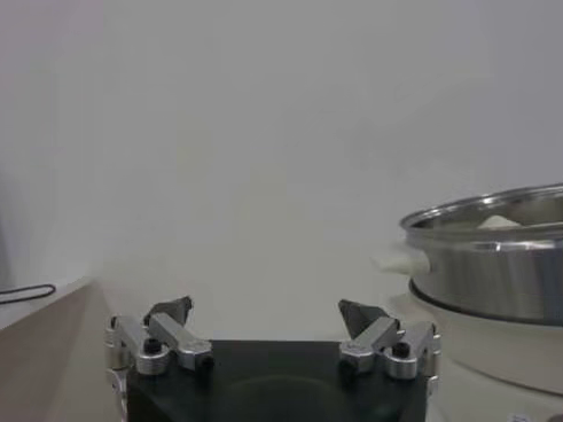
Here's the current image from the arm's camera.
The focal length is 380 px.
what is distance of point column 392, row 96 to the camera
Tell me briefly. Answer: Estimated at 67.2 cm.
Range to point column 142, row 41? Tell me briefly. Answer: Approximately 65.7 cm.
How far is point column 116, row 307 from where the picture was taken? Answer in a sentence. Answer: It's 65.9 cm away.
Distance of point column 406, row 92 from camera < 28 cm? Return a boolean. Answer: false
If I'm looking through this camera, how far away is point column 489, row 248? Tell me briefly. Answer: Close to 30.4 cm.
What's the distance to point column 184, row 153 from the camera position? Tell me briefly. Answer: Looks like 66.1 cm.
Looking at this photo, what's the depth of point column 106, row 67? Answer in a sentence. Answer: It's about 65.5 cm away.
